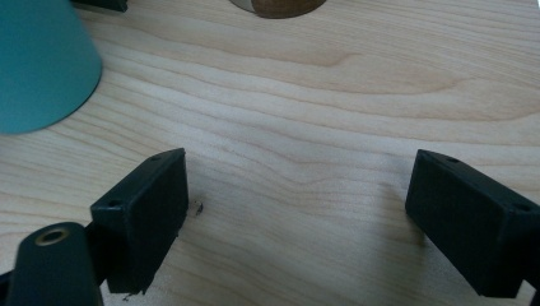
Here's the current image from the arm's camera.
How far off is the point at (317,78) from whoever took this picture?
About 13.0 centimeters.
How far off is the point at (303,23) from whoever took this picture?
About 14.8 centimeters.
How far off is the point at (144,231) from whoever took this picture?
About 6.4 centimeters.
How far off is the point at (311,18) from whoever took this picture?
About 15.0 centimeters.
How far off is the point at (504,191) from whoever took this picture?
About 6.2 centimeters.
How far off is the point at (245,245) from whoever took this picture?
About 9.5 centimeters.
